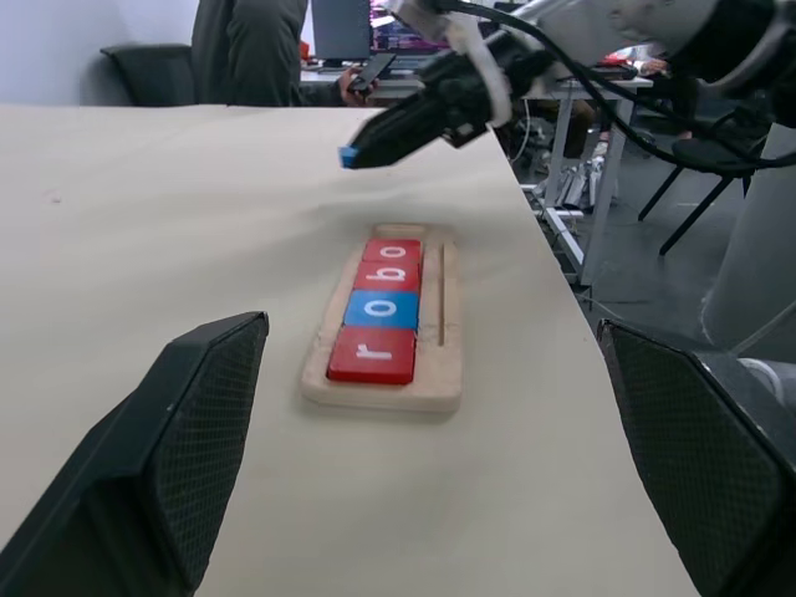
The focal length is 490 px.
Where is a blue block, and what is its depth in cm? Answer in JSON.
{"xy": [371, 307], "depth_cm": 21.2}
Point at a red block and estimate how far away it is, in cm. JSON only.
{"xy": [368, 355], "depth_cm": 18.2}
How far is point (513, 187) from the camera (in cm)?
36.5
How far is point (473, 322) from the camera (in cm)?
22.3
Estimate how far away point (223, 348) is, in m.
0.08
